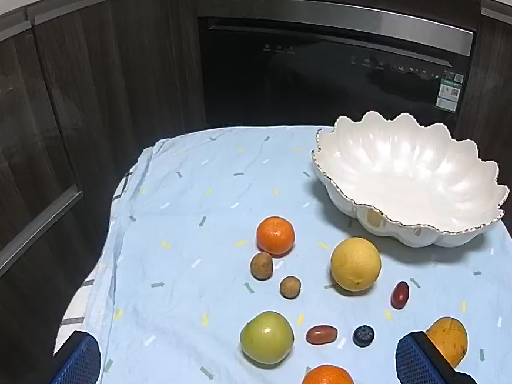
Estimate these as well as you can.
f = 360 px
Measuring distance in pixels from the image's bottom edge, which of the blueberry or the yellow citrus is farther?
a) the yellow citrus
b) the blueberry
a)
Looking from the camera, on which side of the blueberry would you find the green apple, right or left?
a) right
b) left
b)
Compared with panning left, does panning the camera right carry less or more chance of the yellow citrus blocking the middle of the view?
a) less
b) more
b)
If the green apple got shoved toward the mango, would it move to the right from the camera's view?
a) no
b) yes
b)
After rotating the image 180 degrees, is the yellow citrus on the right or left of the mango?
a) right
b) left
a)
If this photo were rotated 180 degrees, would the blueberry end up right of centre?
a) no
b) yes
a)
